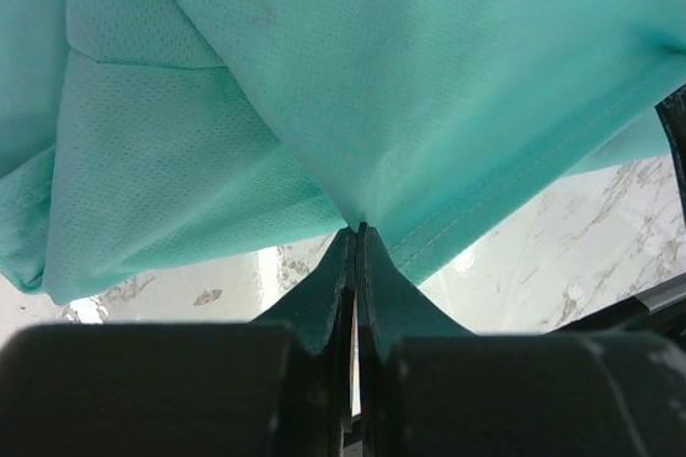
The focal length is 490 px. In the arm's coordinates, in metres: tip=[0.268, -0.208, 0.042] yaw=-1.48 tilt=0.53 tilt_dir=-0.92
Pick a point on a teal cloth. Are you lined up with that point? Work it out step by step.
Teal cloth: pixel (366, 101)
Where the gripper would land: (330, 204)
Gap right in the picture ≈ 0.011 m
Gap up in the picture ≈ 0.038 m
Picture right, in the arm's axes = (cos(yaw), sin(yaw)) = (cos(-1.48), sin(-1.48)) = (0.091, -0.996)
Picture up, in the arm's axes = (-sin(yaw), cos(yaw)) = (0.996, 0.091)
Move = gap right · picture right + gap up · picture up = 0.011 · (0.091, -0.996) + 0.038 · (0.996, 0.091) = (0.039, -0.007) m
Goal = tip + move = (0.268, -0.208) + (0.039, -0.007) = (0.307, -0.215) m
Length of the move = √(0.039² + (-0.007)²) = 0.040 m
Lined up (within 0.02 m)? 0.040 ≥ 0.02, so no
